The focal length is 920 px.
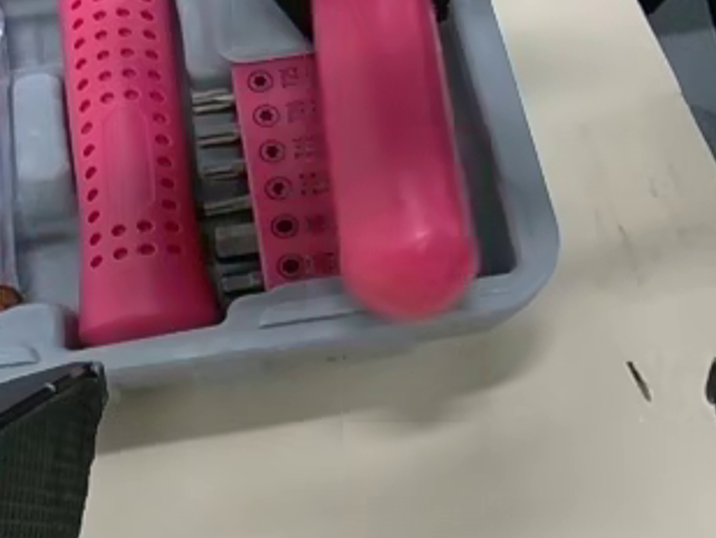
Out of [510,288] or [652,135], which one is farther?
[652,135]

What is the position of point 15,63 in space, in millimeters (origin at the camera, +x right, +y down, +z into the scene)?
(-66, -39, 175)

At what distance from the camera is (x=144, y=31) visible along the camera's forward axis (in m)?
0.169

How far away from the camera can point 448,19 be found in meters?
0.165

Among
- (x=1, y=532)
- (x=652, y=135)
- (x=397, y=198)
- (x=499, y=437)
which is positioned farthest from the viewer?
(x=652, y=135)

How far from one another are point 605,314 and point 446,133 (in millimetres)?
50

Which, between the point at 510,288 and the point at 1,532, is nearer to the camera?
the point at 1,532

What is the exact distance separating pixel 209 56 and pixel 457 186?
2.57 inches

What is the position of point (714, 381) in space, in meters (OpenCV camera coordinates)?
(0.041, 0.013, 0.103)

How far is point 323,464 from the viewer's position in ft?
0.489

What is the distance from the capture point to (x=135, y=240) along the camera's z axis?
0.485 ft

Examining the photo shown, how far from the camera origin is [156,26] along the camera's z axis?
6.70 inches

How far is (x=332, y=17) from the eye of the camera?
0.144m

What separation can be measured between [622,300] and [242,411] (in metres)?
0.069

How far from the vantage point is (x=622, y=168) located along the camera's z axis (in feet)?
0.575

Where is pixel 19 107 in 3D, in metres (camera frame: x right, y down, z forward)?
(-0.063, -0.030, 0.169)

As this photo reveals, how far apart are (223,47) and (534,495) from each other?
96 mm

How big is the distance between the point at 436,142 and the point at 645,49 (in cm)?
8.2

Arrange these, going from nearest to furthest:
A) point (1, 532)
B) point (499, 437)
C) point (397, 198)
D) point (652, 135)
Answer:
point (1, 532)
point (397, 198)
point (499, 437)
point (652, 135)

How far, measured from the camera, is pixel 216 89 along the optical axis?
0.168 metres

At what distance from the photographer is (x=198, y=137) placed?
0.534ft

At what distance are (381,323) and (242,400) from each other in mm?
29
